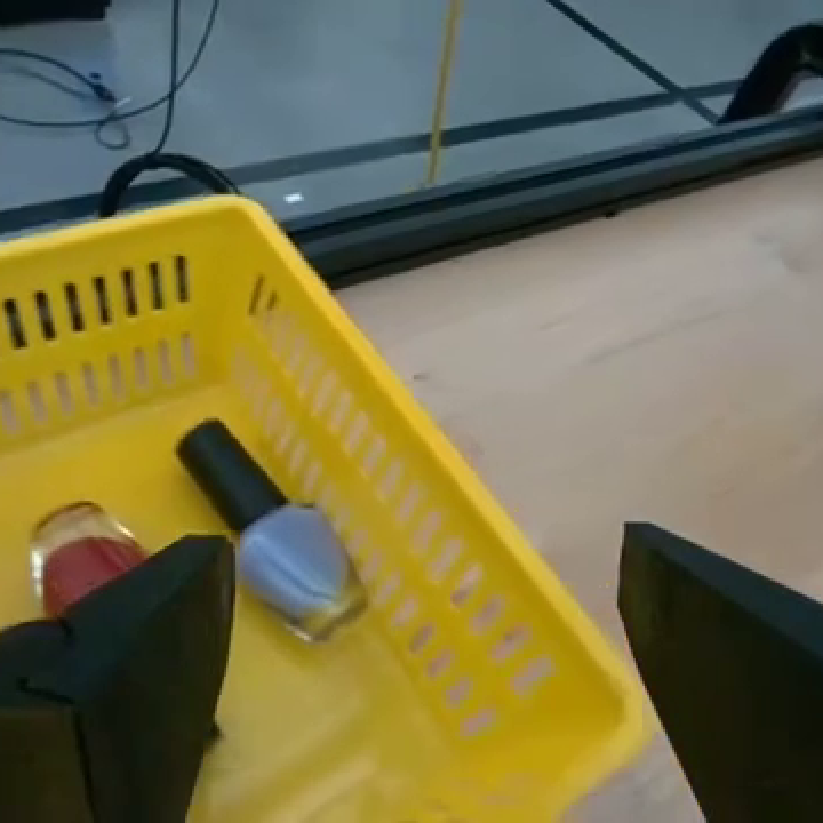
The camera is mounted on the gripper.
> Where would you grab the grey-blue bottle located at (x=282, y=549), its right or left side, to pull it in toward the middle of the image?
right
> After rotating the photo 90 degrees clockwise, is the grey-blue bottle located at (x=282, y=549) lower or higher than the red bottle located at (x=83, y=561)?
lower
> To move the red bottle located at (x=83, y=561) farther from the frame's centre, would a right or left pan of the camera help?
right
